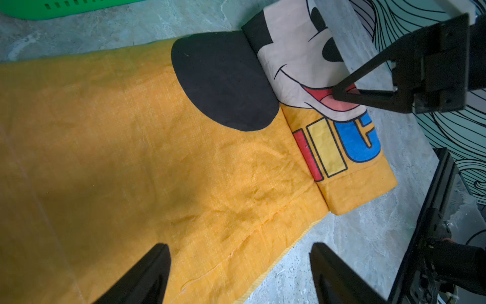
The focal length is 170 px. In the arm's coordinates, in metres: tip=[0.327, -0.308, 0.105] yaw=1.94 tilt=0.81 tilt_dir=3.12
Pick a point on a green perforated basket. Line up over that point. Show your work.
Green perforated basket: at (49, 12)
Going straight down, the gripper lands at: (209, 228)
Gap right in the picture ≈ -0.159 m
Gap up in the picture ≈ 0.184 m
Picture right, in the arm's axes = (cos(yaw), sin(yaw)) = (cos(1.94), sin(1.94)) = (-0.361, 0.933)
Picture up, in the arm's axes = (-sin(yaw), cos(yaw)) = (-0.933, -0.361)
Move = gap right × picture right + gap up × picture up = -0.159 × (-0.361, 0.933) + 0.184 × (-0.933, -0.361) = (-0.114, -0.215) m
Goal = tip + move = (0.327, -0.308) + (-0.114, -0.215) = (0.213, -0.523) m
Length of the move = √((-0.114)² + (-0.215)²) = 0.243 m
Lined up before moving (within 0.02 m)? 0.243 ≥ 0.02, so no
